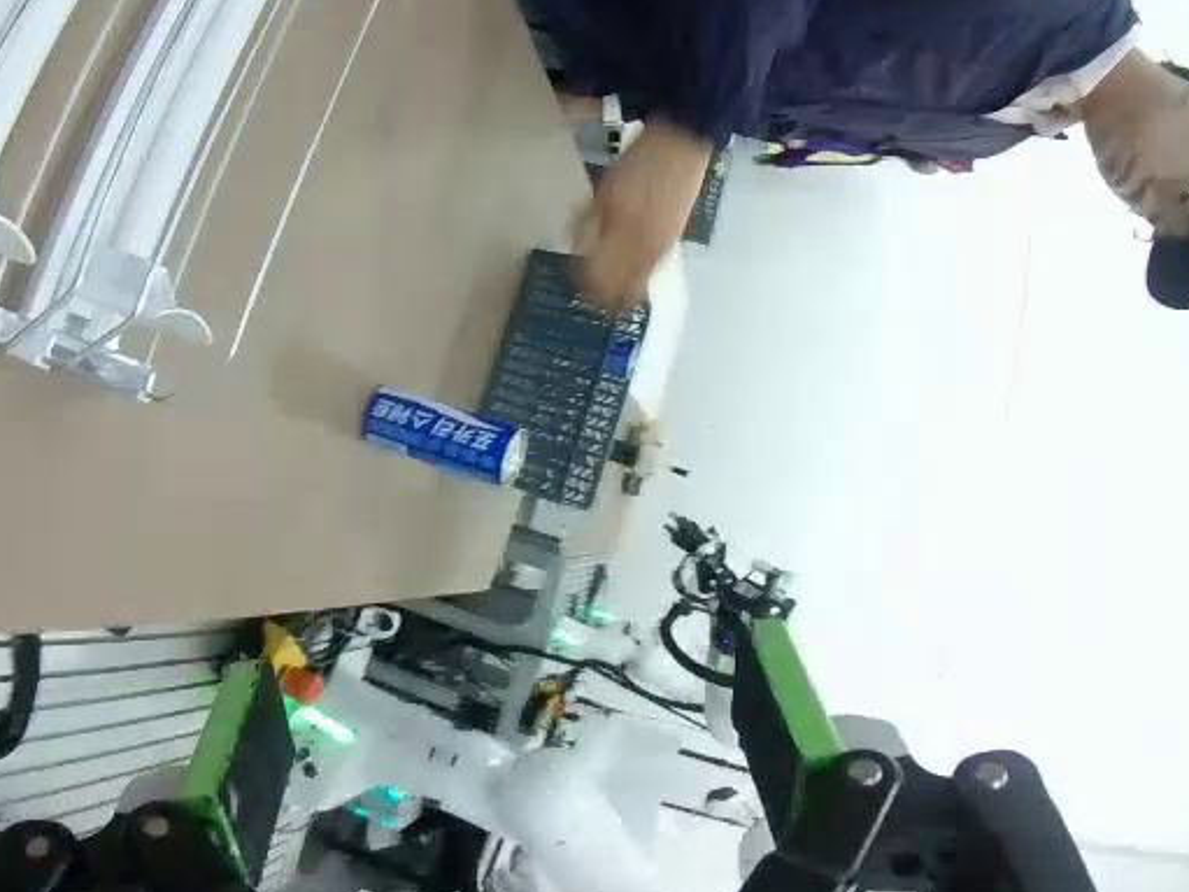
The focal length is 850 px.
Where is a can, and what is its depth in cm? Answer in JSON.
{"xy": [443, 436], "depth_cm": 70.9}
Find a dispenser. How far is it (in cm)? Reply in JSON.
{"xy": [143, 103], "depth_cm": 37.2}
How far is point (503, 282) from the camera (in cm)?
92.1
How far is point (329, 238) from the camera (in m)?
0.580
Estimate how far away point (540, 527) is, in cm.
274.7
